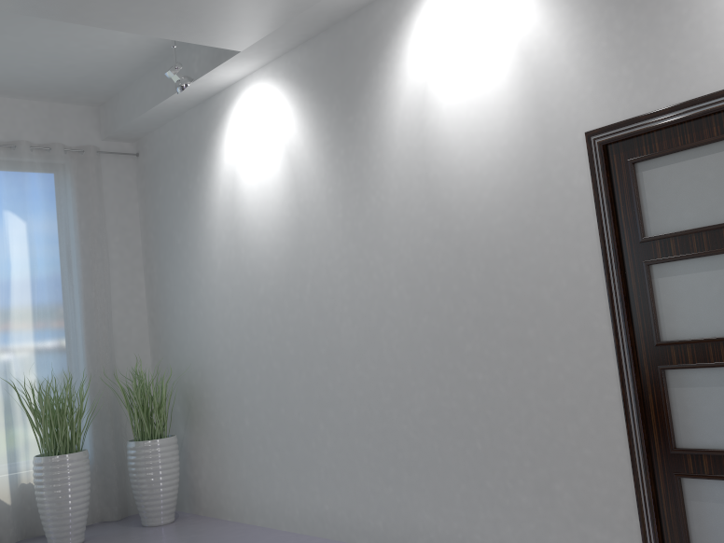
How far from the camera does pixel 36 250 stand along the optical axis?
258 inches

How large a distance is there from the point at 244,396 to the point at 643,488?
3179mm

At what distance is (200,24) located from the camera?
193 inches

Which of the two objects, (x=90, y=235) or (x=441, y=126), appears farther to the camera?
(x=90, y=235)

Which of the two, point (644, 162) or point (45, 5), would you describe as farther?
point (45, 5)

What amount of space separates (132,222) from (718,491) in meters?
5.33

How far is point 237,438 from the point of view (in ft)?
20.1

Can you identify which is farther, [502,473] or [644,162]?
[502,473]

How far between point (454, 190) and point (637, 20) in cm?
126

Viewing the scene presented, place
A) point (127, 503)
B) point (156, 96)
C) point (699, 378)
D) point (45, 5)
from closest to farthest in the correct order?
point (699, 378), point (45, 5), point (156, 96), point (127, 503)

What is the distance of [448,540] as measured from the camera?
14.8ft

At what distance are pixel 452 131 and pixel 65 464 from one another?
3.65 metres

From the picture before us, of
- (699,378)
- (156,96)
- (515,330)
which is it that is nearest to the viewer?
(699,378)

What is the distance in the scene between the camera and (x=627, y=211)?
366cm

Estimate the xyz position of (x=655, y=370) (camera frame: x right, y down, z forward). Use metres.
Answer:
(1.26, 0.42, 3.59)

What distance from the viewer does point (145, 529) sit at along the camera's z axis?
6.23 metres

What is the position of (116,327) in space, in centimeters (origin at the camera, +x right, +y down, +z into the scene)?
(-209, 48, 701)

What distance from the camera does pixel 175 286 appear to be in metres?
6.80

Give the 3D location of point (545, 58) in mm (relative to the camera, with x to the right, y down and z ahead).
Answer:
(872, -1016, 3943)

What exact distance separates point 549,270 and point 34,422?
4369 millimetres

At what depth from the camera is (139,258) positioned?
7.23 m

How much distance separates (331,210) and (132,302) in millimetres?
2716

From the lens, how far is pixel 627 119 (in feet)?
11.9
